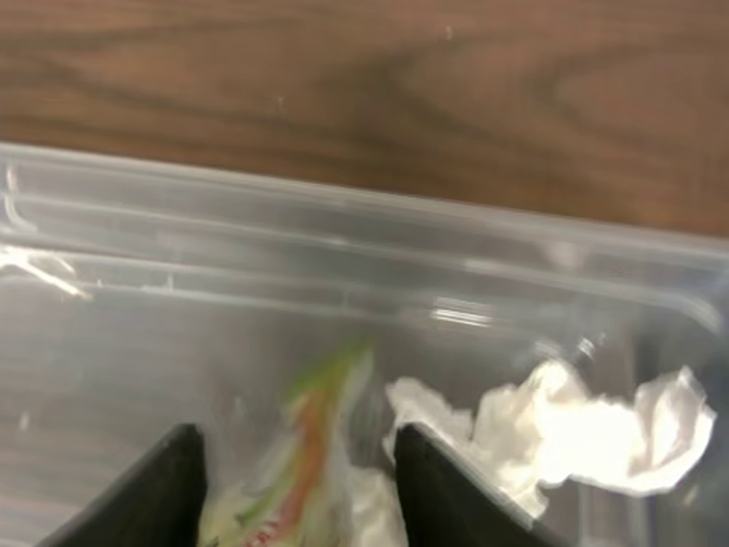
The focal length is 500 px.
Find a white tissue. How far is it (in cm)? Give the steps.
Pixel: (550, 433)
Edges: (541, 364), (556, 485)
Size in the image = sqrt((556 - 541)^2 + (485 - 364)^2) = 122 px
True size: about 4.3 cm
Distance from the camera = focal length * true size / size in the image = 500 * 4.3 / 122 = 17.6 cm
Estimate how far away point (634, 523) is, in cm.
19.3
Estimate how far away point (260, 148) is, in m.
0.264
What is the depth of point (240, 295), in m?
0.235
